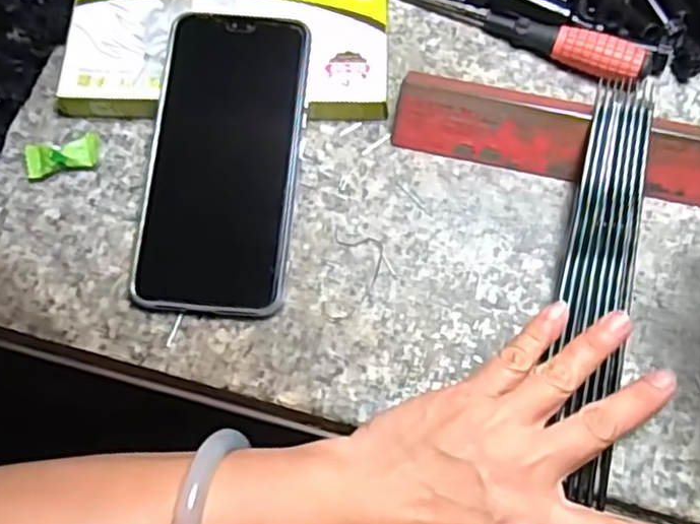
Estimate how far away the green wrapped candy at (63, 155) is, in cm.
37.2
